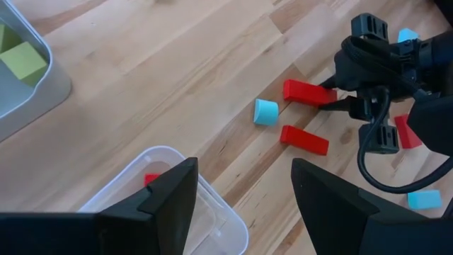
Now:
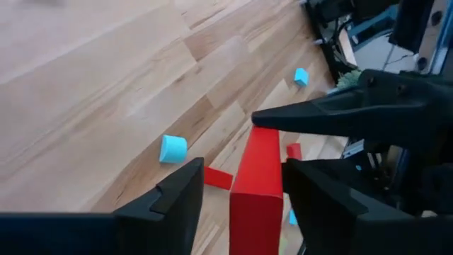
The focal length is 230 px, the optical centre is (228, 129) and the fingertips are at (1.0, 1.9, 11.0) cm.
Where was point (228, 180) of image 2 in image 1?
[325, 146]
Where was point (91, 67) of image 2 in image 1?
[196, 45]
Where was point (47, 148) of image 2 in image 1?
[171, 106]
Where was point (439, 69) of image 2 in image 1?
out of view
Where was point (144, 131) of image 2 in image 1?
[240, 95]
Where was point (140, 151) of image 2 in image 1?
[237, 113]
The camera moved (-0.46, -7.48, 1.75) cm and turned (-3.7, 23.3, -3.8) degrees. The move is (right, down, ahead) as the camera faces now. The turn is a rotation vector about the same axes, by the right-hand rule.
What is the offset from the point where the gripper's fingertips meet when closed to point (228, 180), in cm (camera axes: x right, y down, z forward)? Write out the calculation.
Same point in image 1: (325, 146)
Lens distortion: small
With the camera's turn undone = (325, 146) rotated by (3.7, -23.3, 3.8) degrees = (225, 133)
Disparity in y = 133 − 180 = -47 px
Pixels from centre = 133 − 129 = 4 px
Depth = (focal length × move down − pixels from centre × move ahead) / disparity = (230 × (-7.48) − 4 × 1.75) / (-47) = (-1720.4 − 7) / (-47) = -1727.4 / (-47) = 36.8 cm
Right of the camera ≈ 0.2 cm
Down from the camera ≈ 8.2 cm
Offset = (right, down, depth) − fingertips = (0.2, 8.2, 36.8) − (1.0, 1.9, 11.0) = (-0.8, 6.3, 25.8) cm
If I closed now, would that point be between the fingertips? no
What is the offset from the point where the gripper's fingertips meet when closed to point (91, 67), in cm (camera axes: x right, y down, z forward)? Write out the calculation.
Same point in image 1: (196, 45)
Lens distortion: small
With the camera's turn undone = (196, 45) rotated by (3.7, -23.3, 3.8) degrees = (94, 7)
Disparity in y = 7 − 67 = -60 px
Pixels from centre = 7 − 129 = -122 px
Depth = (focal length × move down − pixels from centre × move ahead) / disparity = (230 × (-7.48) − (-122) × 1.75) / (-60) = (-1720.4 − (-213.5)) / (-60) = -1506.9 / (-60) = 25.1 cm
Right of the camera = (x − centre x) × depth / focal length = (91 − 228) × 25.1 / 230 = -15.0 cm
Down from the camera = (y − centre y) × depth / focal length = (67 − 129) × 25.1 / 230 = -6.8 cm
Offset = (right, down, depth) − fingertips = (-15.0, -6.8, 25.1) − (1.0, 1.9, 11.0) = (-16.0, -8.7, 14.1) cm
If I closed now, would that point be between the fingertips? no
